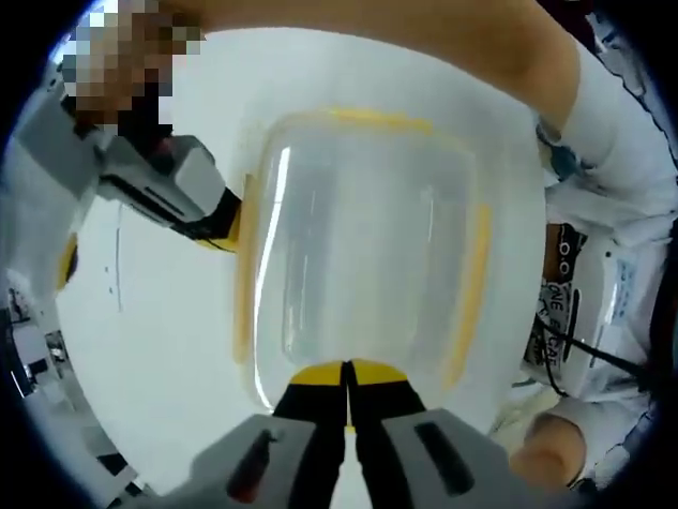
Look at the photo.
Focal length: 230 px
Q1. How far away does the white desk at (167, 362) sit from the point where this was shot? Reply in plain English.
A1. The camera sees the white desk at (167, 362) at a depth of 8.6 in.

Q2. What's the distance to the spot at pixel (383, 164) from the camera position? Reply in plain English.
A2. The camera is separated from the spot at pixel (383, 164) by 7.7 in.

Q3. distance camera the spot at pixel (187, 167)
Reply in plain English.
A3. From where the picture was taken, the spot at pixel (187, 167) is about 2.6 in away.

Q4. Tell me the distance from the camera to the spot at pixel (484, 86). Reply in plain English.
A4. The scene depth at the spot at pixel (484, 86) is 7.2 in.

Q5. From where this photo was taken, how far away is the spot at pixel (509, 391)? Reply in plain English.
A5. In camera coordinates, the spot at pixel (509, 391) has a depth of 7.9 in.

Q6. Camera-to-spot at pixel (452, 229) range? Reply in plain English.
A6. From where the picture was taken, the spot at pixel (452, 229) is about 7.7 in away.

